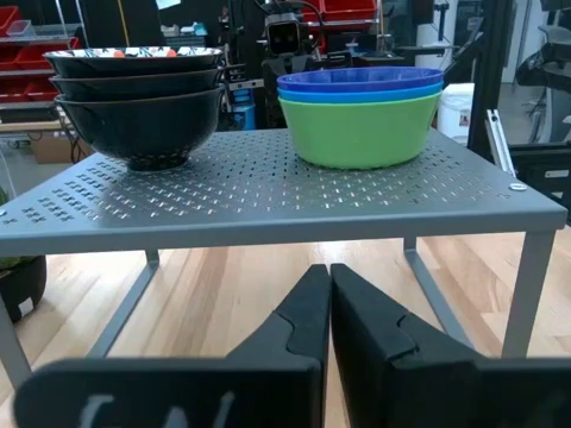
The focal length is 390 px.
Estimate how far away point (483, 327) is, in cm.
34.0
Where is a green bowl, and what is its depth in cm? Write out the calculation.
Pixel: (365, 136)
Edges: (291, 134), (428, 130)
Apparent size = √((428 − 291)² + (134 − 130)²) = 137 px
Physical size ≈ 9.5 cm
Distance from the camera = focal length × physical size / apparent size = 390 × 9.5 / 137 = 27.0 cm
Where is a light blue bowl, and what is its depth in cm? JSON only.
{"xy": [418, 93], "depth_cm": 23.7}
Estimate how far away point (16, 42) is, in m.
4.21
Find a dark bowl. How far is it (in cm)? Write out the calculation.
Pixel: (143, 131)
Edges: (79, 134), (216, 128)
Apparent size = √((216 − 79)² + (134 − 128)²) = 137 px
Physical size ≈ 9.1 cm
Distance from the camera = focal length × physical size / apparent size = 390 × 9.1 / 137 = 25.9 cm
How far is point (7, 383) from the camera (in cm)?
30.3
